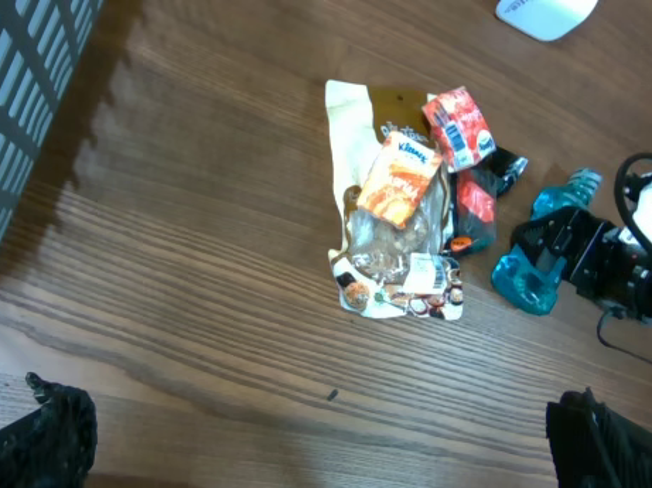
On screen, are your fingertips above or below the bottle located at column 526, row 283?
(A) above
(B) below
(B) below
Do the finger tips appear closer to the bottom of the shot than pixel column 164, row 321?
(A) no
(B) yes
(B) yes
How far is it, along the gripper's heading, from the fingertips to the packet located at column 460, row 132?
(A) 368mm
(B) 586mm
(A) 368mm
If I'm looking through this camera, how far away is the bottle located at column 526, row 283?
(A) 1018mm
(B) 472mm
(B) 472mm
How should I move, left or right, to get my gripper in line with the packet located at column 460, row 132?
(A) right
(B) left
(A) right
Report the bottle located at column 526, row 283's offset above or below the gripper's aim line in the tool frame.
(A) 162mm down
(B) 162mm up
(A) 162mm down
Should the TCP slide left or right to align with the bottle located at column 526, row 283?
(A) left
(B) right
(B) right
